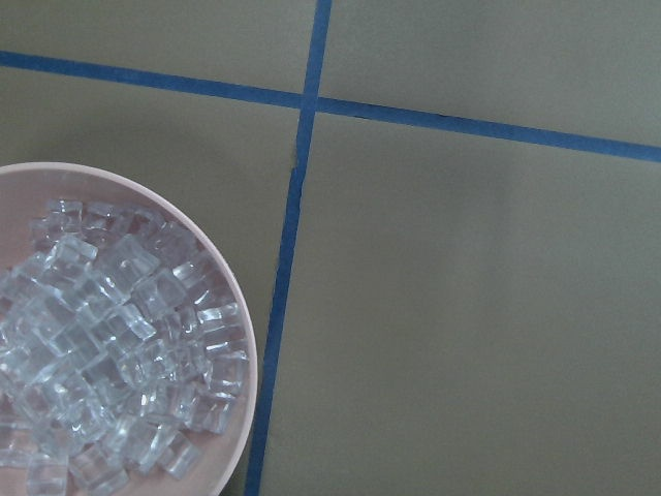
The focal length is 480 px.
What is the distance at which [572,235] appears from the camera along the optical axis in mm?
325

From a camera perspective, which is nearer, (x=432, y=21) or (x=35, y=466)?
(x=35, y=466)

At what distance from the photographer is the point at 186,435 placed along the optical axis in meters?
0.28

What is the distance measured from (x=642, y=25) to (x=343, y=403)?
32.7 centimetres

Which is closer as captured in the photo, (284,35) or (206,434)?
(206,434)

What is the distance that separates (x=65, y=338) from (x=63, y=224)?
65 mm

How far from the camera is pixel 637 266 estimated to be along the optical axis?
32.5 cm

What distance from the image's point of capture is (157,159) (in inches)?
12.65

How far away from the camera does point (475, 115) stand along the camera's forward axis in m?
0.32

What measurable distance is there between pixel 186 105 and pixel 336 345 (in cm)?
19.1

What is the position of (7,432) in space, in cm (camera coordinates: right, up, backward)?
(-18.7, -10.7, -27.4)

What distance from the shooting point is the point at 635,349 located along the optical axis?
32.7 cm

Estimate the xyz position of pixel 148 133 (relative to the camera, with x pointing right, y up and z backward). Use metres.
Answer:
(-0.123, 0.076, -0.321)

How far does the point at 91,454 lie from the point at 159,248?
124mm

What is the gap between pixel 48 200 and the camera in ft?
0.88

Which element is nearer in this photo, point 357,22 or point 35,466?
point 35,466

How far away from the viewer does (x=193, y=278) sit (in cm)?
26.9

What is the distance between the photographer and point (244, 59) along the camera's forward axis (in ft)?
1.05

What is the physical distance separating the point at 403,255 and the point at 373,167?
63mm

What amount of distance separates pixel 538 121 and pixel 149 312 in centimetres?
27.7

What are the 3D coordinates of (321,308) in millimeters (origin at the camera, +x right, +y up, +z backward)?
(-7, -42, -324)
